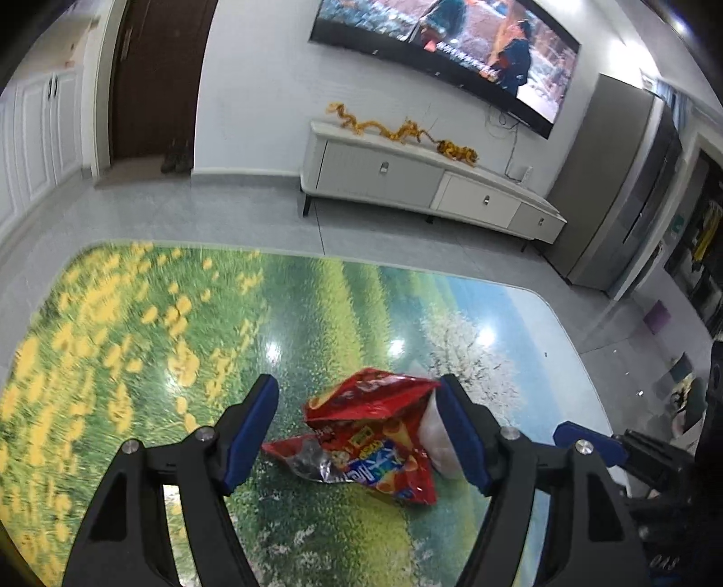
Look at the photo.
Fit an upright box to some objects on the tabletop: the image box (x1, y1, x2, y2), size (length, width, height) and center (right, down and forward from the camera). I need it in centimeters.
1. red snack wrapper: [304, 368, 439, 504], [8.1, 3.7, 6.3], [1.2, 7.1, 11.7] cm

